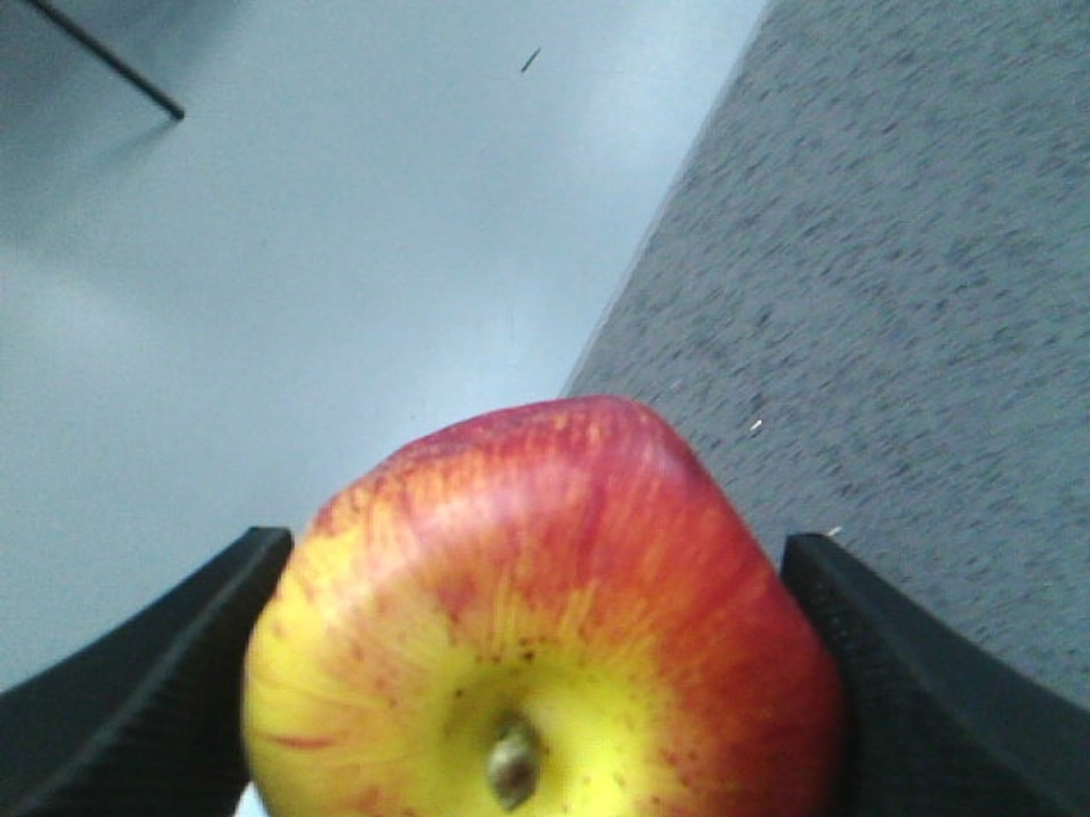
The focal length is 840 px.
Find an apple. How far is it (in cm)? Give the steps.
Pixel: (532, 622)
Edge pixels: (268, 606), (796, 606)
Size in the image = 796 - 268 = 528 px
Real size ≈ 5.9 cm
Depth = focal length · real size / size in the image = 840 · 5.9 / 528 = 9.4 cm
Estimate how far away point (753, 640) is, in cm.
9.1
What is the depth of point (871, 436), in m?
0.309
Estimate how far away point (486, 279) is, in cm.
124.2
